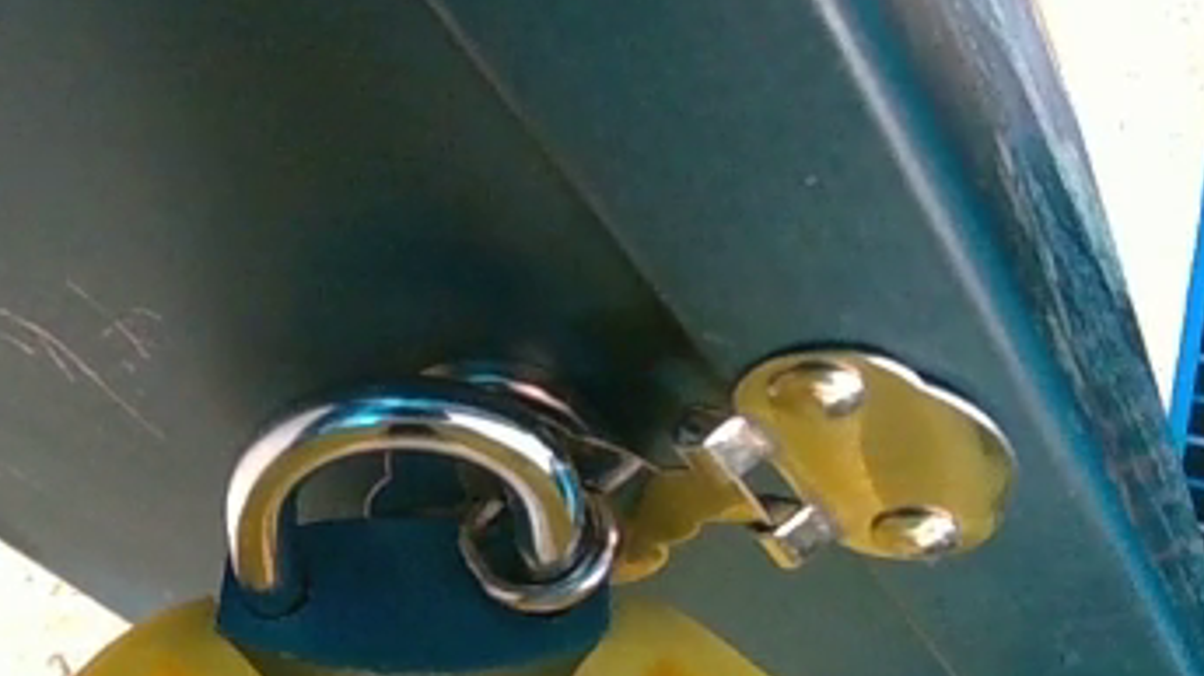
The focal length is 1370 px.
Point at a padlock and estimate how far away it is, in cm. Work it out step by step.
Location: (414, 642)
Edge pixels: (223, 599), (599, 633)
Size in pixels = √((599 - 223)² + (633 - 599)²) = 378 px
Real size ≈ 2.3 cm
Distance = focal length × real size / size in pixels = 1370 × 2.3 / 378 = 8.3 cm
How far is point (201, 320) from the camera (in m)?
0.082
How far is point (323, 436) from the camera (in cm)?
7.6
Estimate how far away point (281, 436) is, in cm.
7.7
